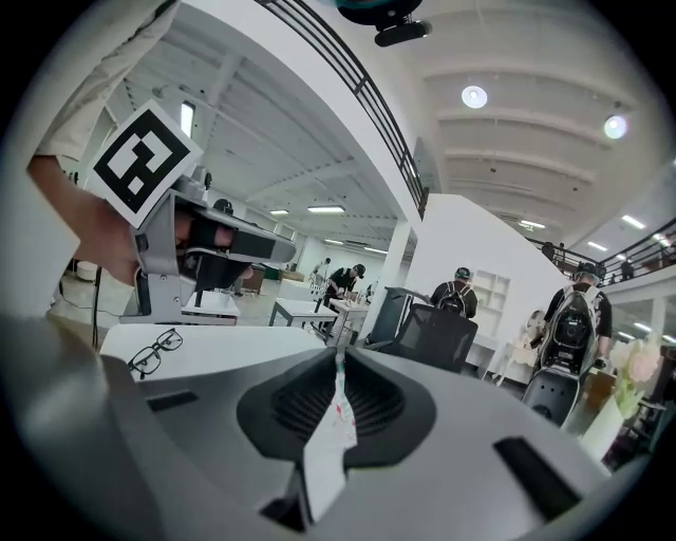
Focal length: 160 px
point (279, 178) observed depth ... 132 in.
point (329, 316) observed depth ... 78 in.
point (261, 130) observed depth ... 72 in.
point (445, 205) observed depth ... 138 in.
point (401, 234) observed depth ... 123 in.
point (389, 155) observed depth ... 79 in.
